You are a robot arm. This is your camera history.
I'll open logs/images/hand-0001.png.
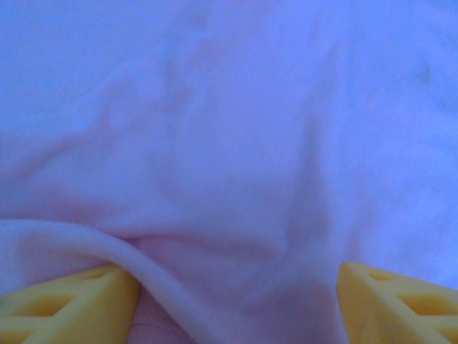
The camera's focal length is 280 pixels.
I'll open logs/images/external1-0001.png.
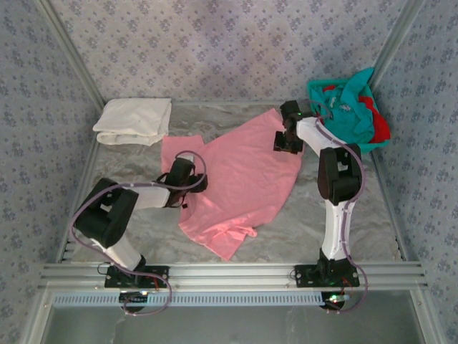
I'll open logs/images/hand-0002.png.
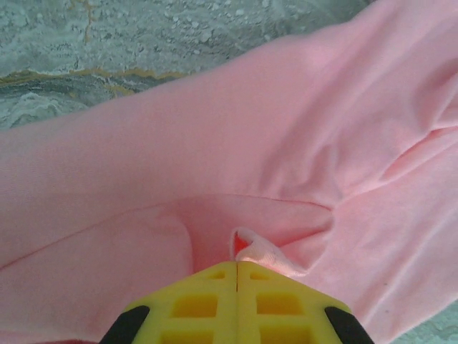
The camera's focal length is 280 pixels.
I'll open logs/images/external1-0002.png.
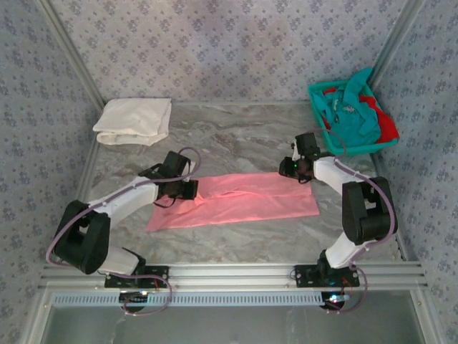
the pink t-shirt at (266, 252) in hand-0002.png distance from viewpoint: 4.8 inches
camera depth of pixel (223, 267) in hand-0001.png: 4.0 inches
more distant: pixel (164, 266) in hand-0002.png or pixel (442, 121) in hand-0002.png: pixel (442, 121) in hand-0002.png
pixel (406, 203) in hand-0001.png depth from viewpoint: 4.7 inches
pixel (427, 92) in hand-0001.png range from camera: 5.5 inches
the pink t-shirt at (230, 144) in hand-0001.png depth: 4.5 inches
